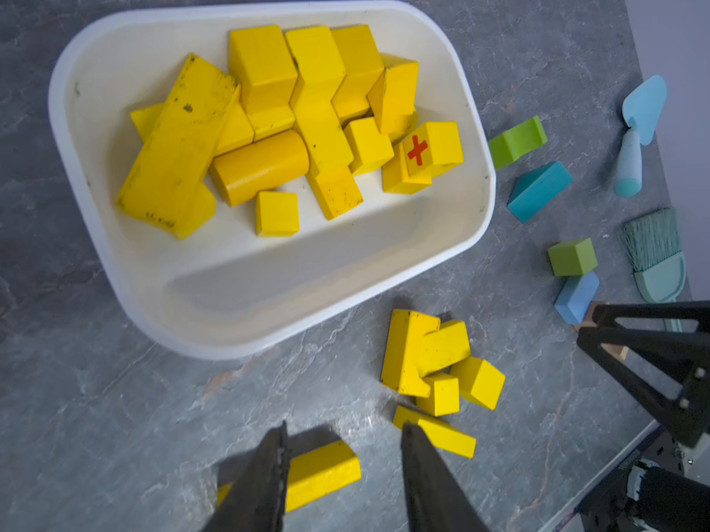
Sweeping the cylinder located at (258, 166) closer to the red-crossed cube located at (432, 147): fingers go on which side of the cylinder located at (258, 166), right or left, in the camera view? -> Left
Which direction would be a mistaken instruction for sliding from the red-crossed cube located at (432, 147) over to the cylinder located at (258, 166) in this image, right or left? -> Right
